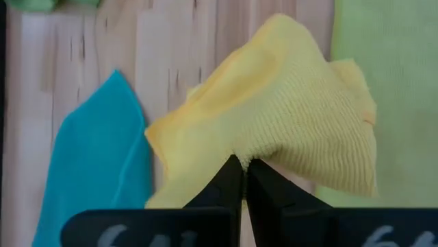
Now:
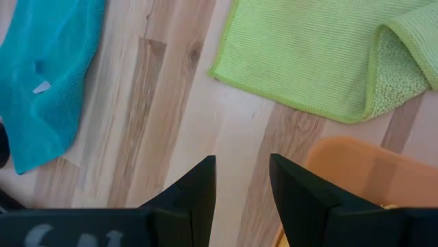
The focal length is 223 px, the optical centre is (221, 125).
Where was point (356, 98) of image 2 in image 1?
out of view
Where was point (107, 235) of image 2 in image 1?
on the gripper
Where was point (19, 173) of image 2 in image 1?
out of view
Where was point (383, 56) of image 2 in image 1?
out of view
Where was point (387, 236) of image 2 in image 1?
on the gripper
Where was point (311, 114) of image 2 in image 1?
out of view
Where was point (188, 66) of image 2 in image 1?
out of view
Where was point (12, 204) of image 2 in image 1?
out of view
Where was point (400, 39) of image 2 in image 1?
out of view
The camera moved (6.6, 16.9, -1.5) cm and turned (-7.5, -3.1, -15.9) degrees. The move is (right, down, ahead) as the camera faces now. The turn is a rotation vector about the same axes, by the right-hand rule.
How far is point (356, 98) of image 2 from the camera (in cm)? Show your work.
In image 1: out of view, so can't triangulate
Depth ≈ 18.0 cm
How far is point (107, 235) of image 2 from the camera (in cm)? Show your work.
In image 1: it moves with the camera, so can't triangulate
Depth ≈ 3.6 cm
